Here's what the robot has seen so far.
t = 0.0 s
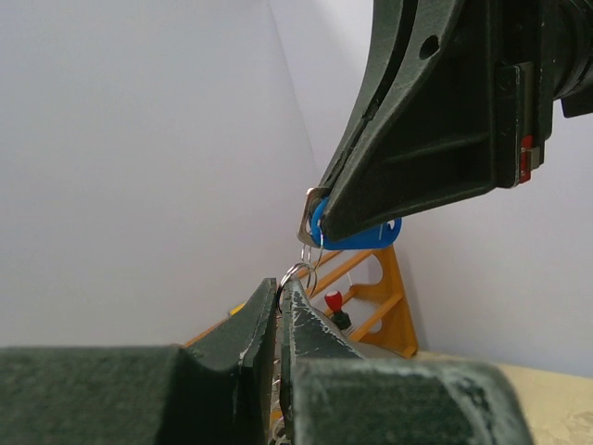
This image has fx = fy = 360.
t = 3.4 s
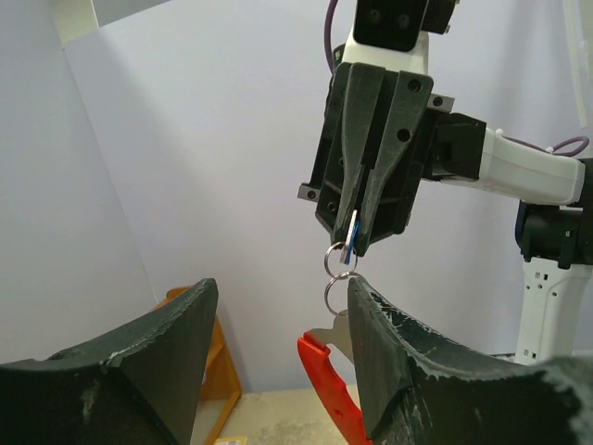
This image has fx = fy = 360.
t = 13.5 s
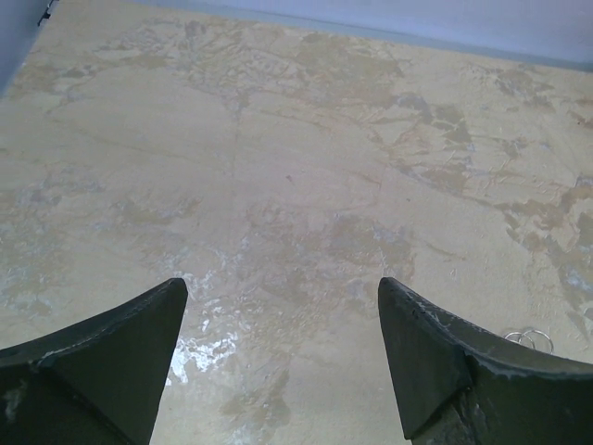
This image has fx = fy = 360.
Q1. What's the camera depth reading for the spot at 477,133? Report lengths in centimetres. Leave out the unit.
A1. 34.9

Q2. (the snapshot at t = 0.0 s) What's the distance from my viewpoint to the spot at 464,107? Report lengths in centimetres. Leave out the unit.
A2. 15.3

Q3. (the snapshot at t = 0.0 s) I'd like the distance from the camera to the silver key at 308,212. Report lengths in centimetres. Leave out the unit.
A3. 14.4

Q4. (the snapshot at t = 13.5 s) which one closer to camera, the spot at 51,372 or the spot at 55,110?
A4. spot at 51,372

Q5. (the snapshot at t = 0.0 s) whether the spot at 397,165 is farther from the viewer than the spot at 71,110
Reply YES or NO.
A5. NO

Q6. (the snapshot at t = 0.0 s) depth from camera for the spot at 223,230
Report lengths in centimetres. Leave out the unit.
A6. 72.8

